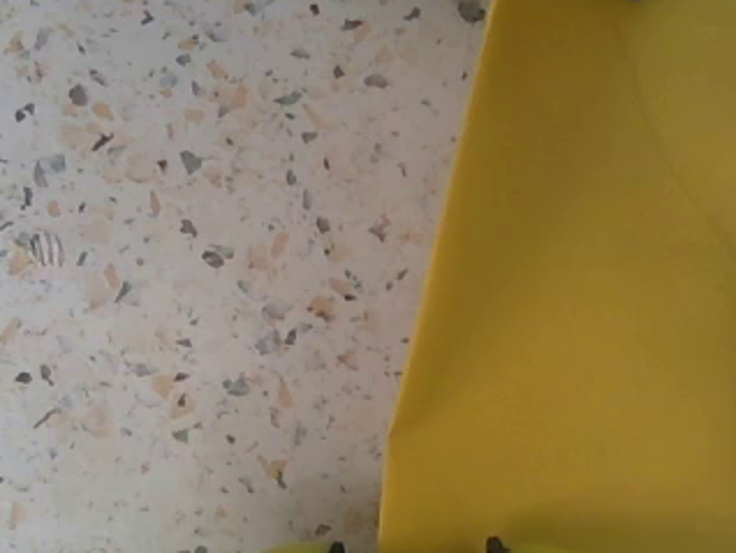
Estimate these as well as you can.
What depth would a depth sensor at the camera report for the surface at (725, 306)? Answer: 11.1 centimeters
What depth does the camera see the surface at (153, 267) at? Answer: 11.2 centimeters
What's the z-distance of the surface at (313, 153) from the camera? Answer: 11.5 centimeters
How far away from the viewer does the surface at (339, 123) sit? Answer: 11.6 centimeters
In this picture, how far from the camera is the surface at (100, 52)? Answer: 11.6 centimeters
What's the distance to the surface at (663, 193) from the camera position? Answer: 11.3 centimeters
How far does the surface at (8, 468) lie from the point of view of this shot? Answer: 10.8 centimeters
